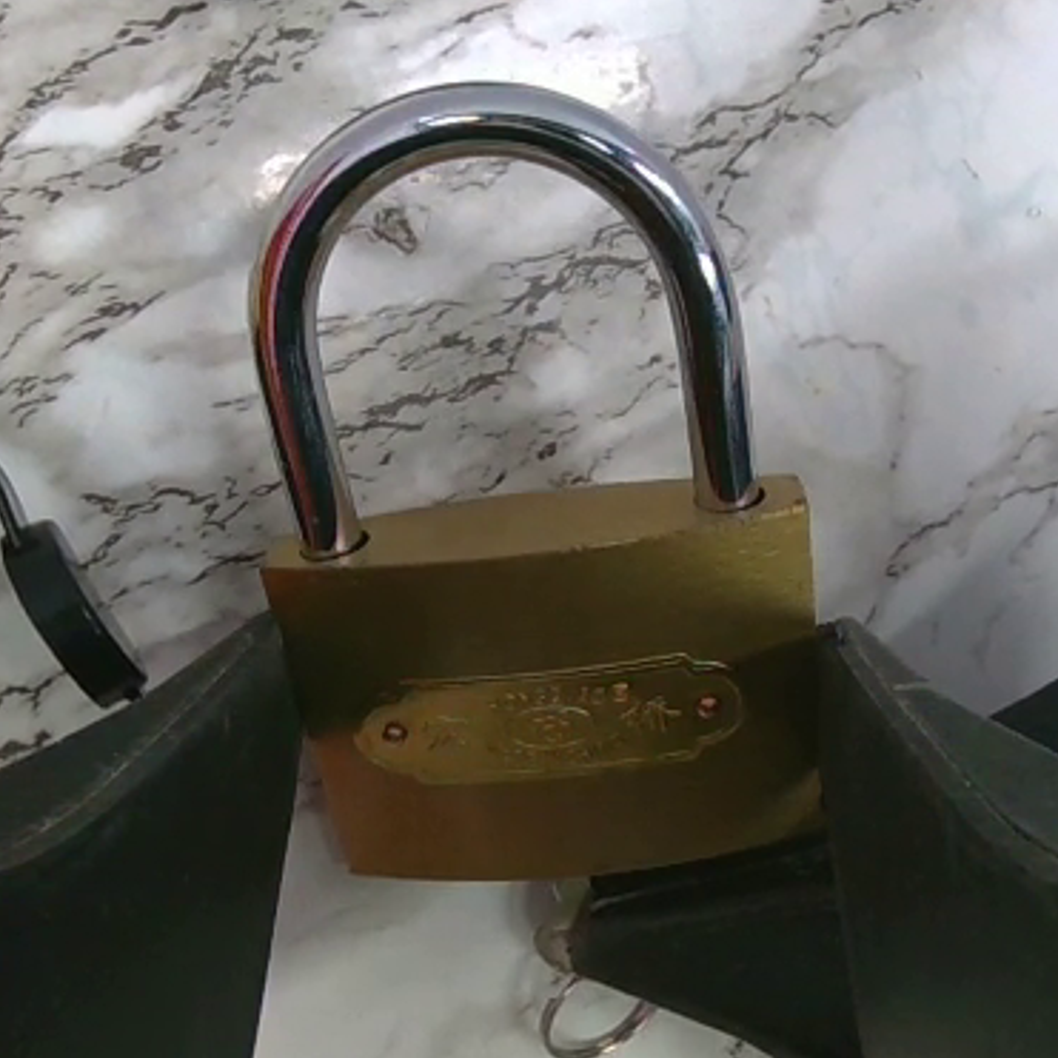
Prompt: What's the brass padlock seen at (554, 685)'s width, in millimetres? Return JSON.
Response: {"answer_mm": 54}

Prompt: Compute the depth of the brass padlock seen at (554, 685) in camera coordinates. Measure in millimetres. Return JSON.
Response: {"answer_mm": 137}

